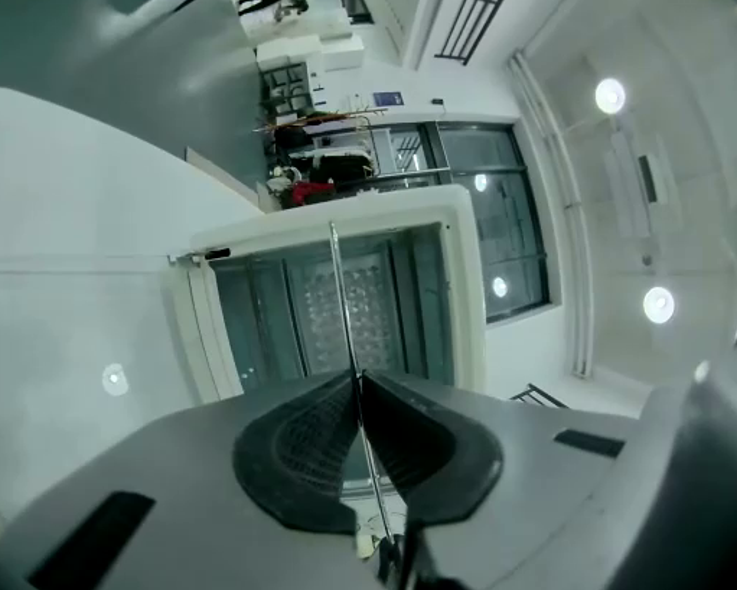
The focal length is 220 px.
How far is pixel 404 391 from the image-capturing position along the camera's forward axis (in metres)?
0.09

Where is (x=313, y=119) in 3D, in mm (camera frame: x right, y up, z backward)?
(-744, 2428, -2391)

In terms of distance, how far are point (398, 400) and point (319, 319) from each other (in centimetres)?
34.2

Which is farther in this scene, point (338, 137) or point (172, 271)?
point (338, 137)

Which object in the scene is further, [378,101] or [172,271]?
[378,101]

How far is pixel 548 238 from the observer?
3180 millimetres

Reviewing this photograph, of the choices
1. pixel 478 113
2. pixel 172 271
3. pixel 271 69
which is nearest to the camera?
pixel 172 271

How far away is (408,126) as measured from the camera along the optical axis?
2.87 m

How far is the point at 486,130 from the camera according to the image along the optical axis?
298.1 centimetres

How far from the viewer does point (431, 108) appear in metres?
2.59

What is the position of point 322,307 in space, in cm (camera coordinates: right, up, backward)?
(-8.7, -2.5, -40.7)

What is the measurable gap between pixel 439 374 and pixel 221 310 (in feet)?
0.75

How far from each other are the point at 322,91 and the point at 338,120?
0.61 m

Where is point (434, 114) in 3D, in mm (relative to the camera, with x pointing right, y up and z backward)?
(1079, 2756, -2652)

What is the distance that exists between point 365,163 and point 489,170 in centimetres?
219.4

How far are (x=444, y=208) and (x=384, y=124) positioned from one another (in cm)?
368.5

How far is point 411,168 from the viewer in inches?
117.24

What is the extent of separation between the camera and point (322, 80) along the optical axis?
235.9cm

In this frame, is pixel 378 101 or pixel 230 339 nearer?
pixel 230 339

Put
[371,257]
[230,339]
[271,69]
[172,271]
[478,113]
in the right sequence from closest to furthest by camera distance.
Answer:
[172,271]
[230,339]
[371,257]
[271,69]
[478,113]

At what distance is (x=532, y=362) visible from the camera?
128.95 inches

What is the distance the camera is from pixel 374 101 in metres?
2.50

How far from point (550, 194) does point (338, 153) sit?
3.56m
